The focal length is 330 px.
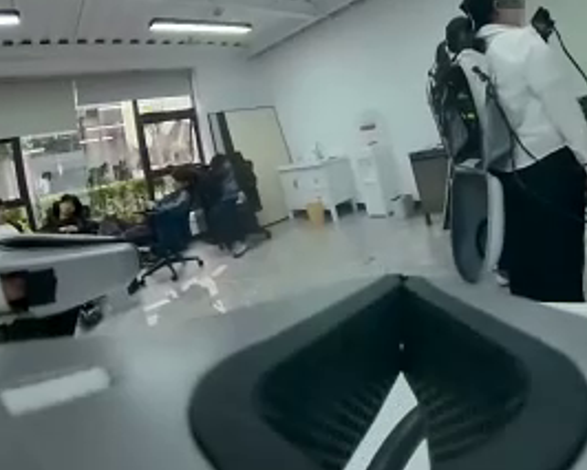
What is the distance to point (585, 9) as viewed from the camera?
1.67 meters

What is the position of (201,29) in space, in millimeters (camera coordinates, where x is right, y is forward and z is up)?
(-1070, 3119, 1997)

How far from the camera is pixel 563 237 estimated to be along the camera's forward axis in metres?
0.92

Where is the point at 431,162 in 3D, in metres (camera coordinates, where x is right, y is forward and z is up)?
(1.210, 2.772, 0.610)

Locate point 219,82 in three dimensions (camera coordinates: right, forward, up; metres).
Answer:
(-1.204, 4.804, 2.168)

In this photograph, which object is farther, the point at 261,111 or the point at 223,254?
the point at 261,111

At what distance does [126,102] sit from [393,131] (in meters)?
3.56

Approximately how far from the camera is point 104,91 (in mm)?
4191

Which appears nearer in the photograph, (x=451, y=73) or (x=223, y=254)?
(x=451, y=73)

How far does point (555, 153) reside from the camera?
81.9 centimetres

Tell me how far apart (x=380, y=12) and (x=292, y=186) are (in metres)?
2.59

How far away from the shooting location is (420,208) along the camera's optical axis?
11.854 ft

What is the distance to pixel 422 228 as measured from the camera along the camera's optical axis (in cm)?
306.0

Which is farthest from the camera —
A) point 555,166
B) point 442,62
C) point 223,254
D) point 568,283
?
point 223,254

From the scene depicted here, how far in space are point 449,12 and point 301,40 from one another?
2.23 meters

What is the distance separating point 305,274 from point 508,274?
6.220 feet

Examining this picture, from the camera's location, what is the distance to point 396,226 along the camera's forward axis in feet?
11.09

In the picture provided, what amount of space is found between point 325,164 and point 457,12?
2.40 meters

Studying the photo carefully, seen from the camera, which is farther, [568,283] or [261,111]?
[261,111]

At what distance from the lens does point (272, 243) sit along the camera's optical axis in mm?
4018

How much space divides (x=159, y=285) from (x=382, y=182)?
2.56 metres

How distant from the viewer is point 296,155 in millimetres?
5007

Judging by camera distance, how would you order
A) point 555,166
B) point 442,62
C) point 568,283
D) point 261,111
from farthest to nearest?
point 261,111 > point 442,62 > point 568,283 > point 555,166
